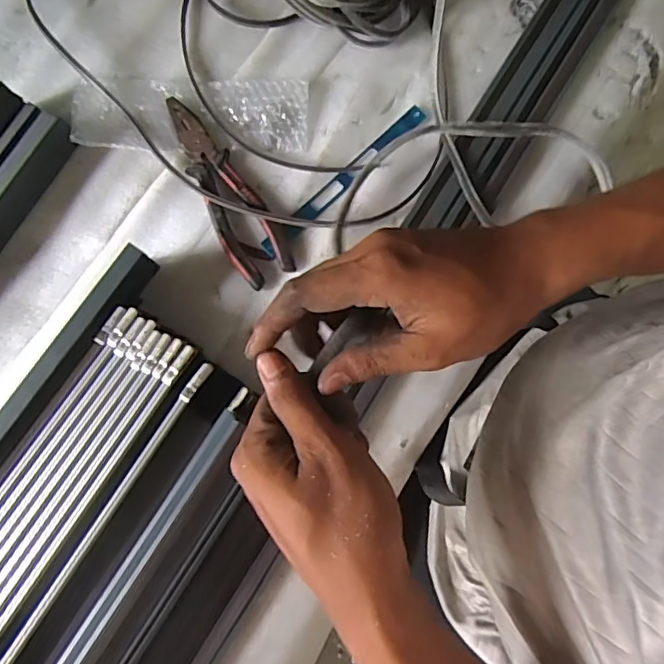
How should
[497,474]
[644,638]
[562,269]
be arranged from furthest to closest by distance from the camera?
[497,474] → [562,269] → [644,638]

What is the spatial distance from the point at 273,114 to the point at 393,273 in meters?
0.320

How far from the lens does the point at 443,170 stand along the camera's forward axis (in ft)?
1.675

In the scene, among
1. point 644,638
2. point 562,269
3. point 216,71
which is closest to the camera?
point 644,638

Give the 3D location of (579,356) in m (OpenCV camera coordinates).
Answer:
(0.167, 0.016, 0.365)

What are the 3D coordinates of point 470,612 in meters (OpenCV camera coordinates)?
(0.111, 0.224, 0.447)

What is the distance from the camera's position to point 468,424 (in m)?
0.494

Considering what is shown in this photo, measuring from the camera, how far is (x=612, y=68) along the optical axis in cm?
54.2

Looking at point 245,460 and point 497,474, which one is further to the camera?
point 497,474

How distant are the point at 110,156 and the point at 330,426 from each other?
38.3 cm

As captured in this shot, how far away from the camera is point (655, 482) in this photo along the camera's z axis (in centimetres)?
26.8

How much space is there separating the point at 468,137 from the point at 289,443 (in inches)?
13.77

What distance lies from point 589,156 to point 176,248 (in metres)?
0.411

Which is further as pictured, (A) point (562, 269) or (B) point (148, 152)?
(B) point (148, 152)

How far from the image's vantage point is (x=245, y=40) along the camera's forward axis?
1.763 ft

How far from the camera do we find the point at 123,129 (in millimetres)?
521

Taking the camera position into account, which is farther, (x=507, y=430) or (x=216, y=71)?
(x=216, y=71)

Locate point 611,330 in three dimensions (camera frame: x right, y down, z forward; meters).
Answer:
(0.193, -0.002, 0.373)

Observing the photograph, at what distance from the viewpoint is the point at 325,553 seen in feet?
0.896

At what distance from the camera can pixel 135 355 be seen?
451mm

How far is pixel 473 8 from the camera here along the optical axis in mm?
546

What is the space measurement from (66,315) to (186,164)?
185 mm

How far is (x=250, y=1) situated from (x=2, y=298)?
38.9 centimetres
